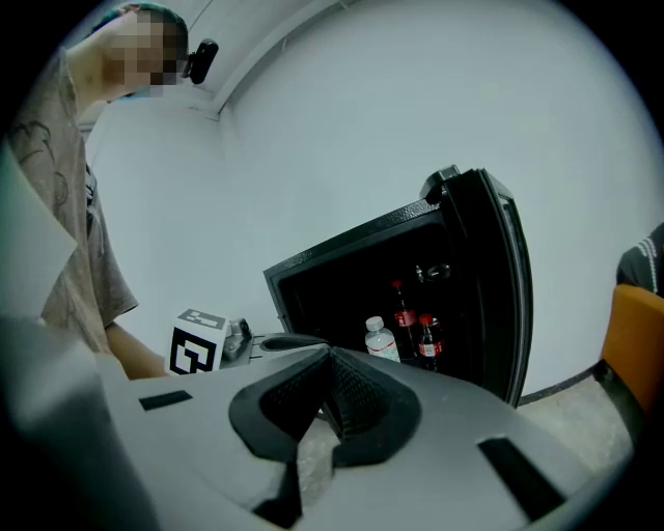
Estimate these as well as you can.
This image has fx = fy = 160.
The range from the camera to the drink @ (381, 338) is 13.6 inches.
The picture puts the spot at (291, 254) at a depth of 32.1 inches.
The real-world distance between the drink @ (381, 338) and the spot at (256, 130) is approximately 52.4 inches.
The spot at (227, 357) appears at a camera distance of 5.2 inches.
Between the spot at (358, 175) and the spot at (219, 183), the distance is 38.1 inches.
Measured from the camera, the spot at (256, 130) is 31.2 inches away.
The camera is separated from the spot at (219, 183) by 34.8 inches.
